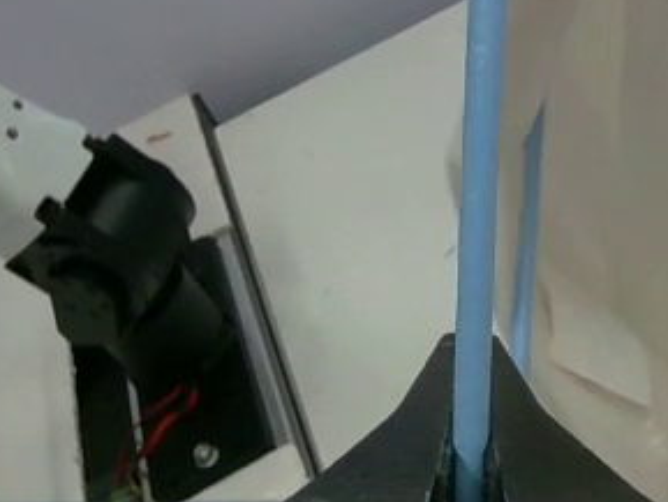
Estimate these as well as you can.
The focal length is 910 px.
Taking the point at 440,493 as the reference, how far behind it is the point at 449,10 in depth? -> It's 669 mm farther away.
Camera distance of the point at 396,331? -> Close to 534 mm.
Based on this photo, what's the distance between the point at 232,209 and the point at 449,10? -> About 254 mm apart.
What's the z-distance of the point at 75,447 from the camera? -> I'd say 578 mm.
